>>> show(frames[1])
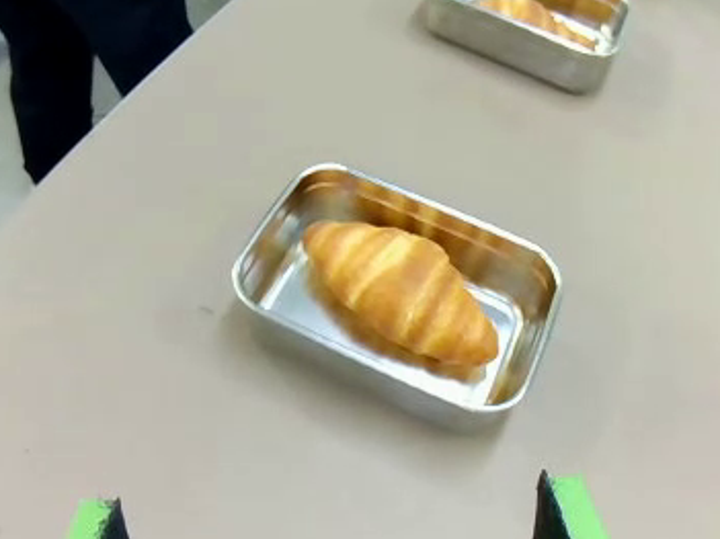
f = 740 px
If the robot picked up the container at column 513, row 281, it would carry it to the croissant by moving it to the left in the frame.
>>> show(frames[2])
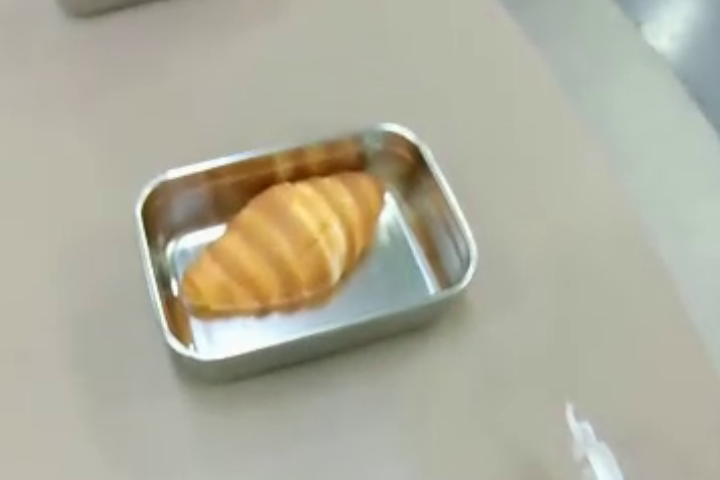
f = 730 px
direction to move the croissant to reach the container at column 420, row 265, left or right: right
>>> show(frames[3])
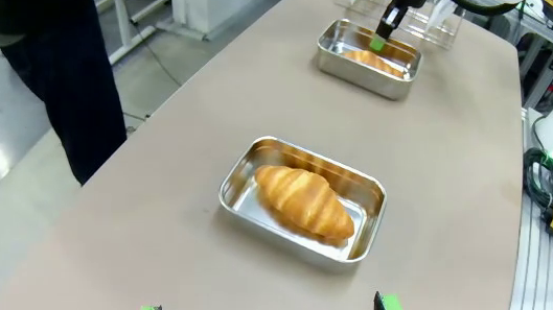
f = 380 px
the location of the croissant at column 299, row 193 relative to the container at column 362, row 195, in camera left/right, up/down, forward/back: 85 millimetres to the left, 2 millimetres up and 23 millimetres back
